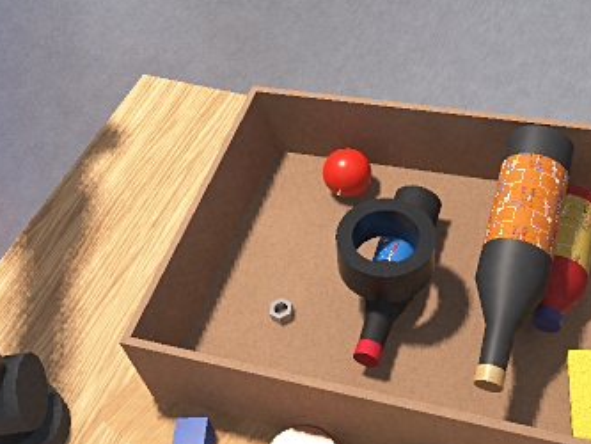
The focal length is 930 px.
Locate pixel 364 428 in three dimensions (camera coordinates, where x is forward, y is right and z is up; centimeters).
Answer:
(97.6, 7.2, -21.2)

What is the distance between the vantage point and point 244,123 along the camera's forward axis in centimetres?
120.2

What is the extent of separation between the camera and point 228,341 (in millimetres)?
1130

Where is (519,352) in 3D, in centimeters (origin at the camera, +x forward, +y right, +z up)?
(104.6, 25.0, -14.5)

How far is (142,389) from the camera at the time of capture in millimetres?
1115

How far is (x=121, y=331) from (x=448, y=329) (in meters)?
0.404

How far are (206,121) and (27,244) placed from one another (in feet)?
1.016

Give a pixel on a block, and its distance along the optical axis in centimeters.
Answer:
(194, 439), 102.2 centimeters

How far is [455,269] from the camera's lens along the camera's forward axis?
1.131m

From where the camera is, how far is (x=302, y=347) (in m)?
1.105

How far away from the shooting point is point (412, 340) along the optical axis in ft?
3.551

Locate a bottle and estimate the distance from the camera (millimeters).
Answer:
(570, 258), 1030 millimeters

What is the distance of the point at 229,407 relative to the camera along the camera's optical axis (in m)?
1.055

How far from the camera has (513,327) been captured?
96.3cm

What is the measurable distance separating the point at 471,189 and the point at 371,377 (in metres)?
0.294
